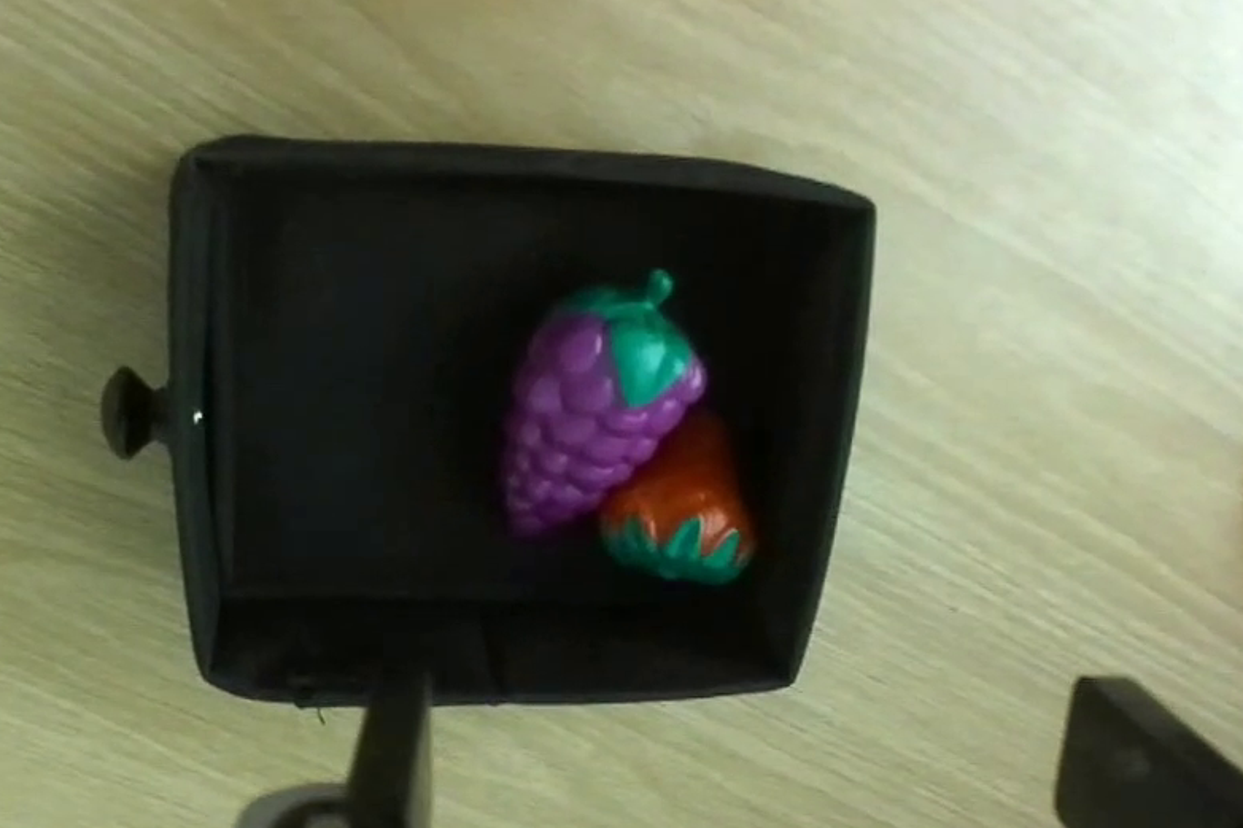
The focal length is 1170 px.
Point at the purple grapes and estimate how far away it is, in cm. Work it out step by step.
Pixel: (582, 418)
Edges: (504, 435), (701, 358)
Apparent size = √((701 - 504)² + (435 - 358)²) = 212 px
Real size ≈ 5.7 cm
Distance from the camera = focal length × real size / apparent size = 1170 × 5.7 / 212 = 31.5 cm
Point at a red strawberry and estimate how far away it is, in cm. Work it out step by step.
Pixel: (684, 487)
Edges: (643, 466), (745, 564)
Apparent size = √((745 - 643)² + (564 - 466)²) = 141 px
Real size ≈ 4.0 cm
Distance from the camera = focal length × real size / apparent size = 1170 × 4.0 / 141 = 33.2 cm
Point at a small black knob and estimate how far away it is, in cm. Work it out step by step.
Pixel: (127, 415)
Edges: (133, 369), (133, 458)
Apparent size = 458 - 369 = 89 px
Real size ≈ 2.3 cm
Distance from the camera = focal length × real size / apparent size = 1170 × 2.3 / 89 = 30.2 cm
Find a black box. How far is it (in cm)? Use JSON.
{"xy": [361, 377], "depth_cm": 33.8}
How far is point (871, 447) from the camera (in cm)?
37.4
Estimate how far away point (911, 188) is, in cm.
34.3
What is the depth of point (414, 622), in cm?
35.4
